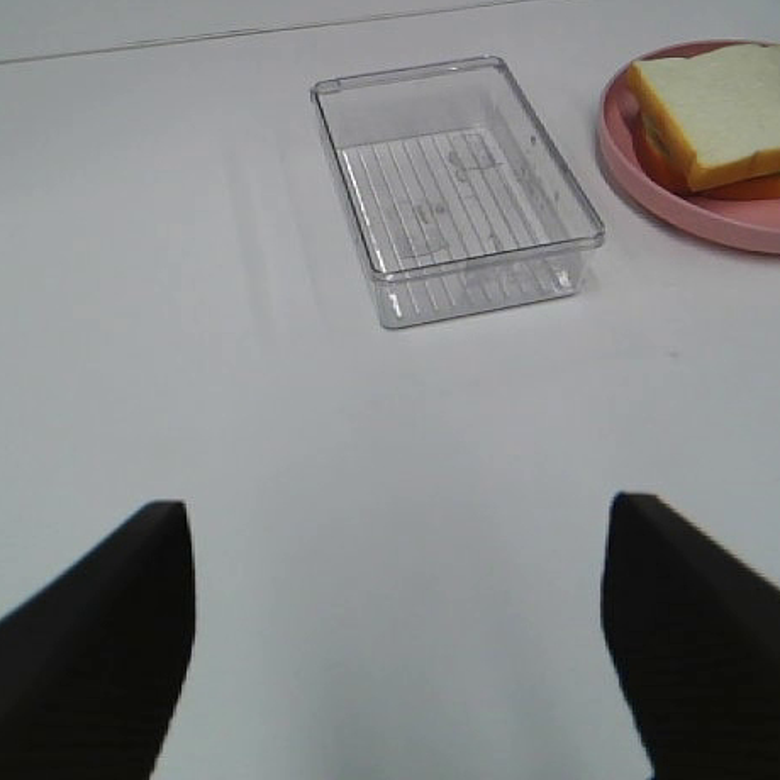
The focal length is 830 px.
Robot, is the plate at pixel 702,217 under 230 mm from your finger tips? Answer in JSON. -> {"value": false}
